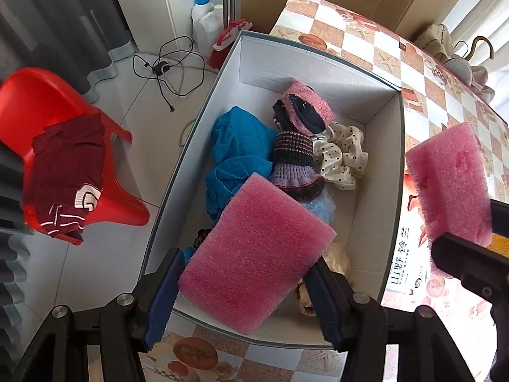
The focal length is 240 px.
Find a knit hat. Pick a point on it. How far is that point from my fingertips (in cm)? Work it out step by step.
Where the fingertips would meet: at (241, 254), depth ≈ 13.1 cm
Knit hat: at (292, 147), depth ≈ 24.0 cm
Forward = object depth - fingertip depth = 24.0 - 13.1 = 10.9 cm
Right of the fingertips ≈ 5.2 cm
Down from the fingertips ≈ -8.1 cm
Distance = √(forward² + right² + down²) = √(10.9² + 5.2² + (-8.1)²) = 14.5 cm
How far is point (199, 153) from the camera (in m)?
0.237
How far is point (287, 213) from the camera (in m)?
0.099
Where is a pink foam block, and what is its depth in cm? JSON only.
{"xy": [266, 241], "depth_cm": 9.9}
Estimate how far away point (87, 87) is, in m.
0.836
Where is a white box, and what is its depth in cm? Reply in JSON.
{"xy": [262, 64], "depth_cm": 27.2}
